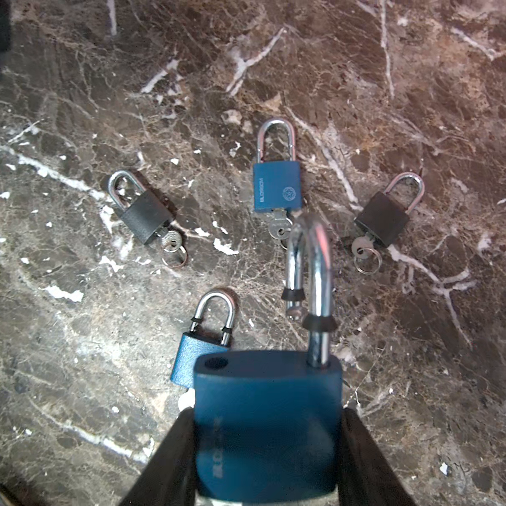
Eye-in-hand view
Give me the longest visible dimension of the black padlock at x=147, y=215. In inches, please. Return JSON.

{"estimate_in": 2.4}

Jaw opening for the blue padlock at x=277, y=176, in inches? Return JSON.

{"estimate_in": 1.4}

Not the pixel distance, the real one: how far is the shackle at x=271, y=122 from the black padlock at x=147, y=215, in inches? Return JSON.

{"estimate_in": 4.8}

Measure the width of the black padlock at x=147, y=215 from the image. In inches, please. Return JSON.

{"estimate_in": 1.2}

